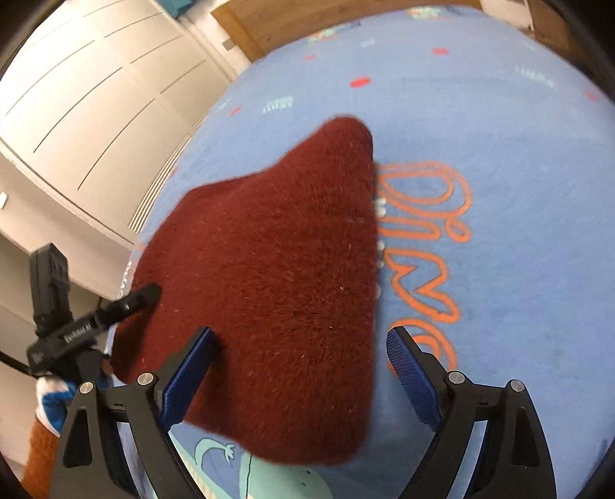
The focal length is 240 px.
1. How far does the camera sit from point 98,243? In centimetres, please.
approx. 86.4 cm
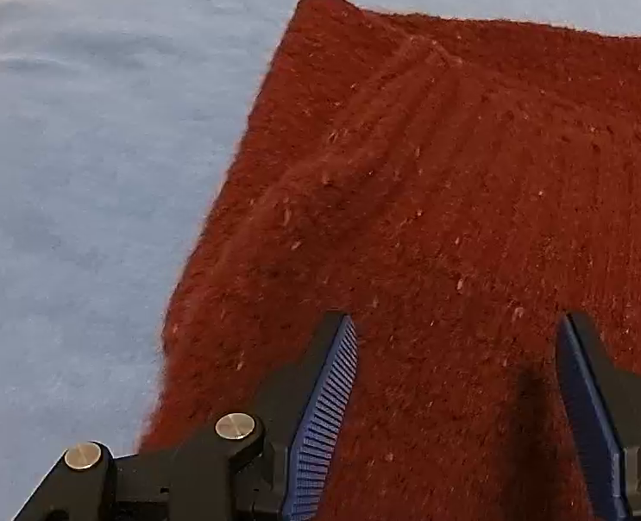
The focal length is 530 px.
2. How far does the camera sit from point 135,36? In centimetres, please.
approx. 25.4 cm
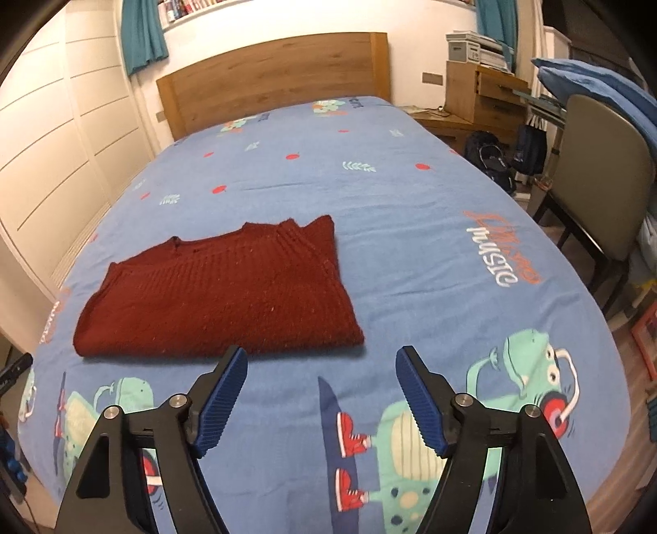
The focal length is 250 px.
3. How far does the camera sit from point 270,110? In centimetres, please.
approx. 138.3 cm
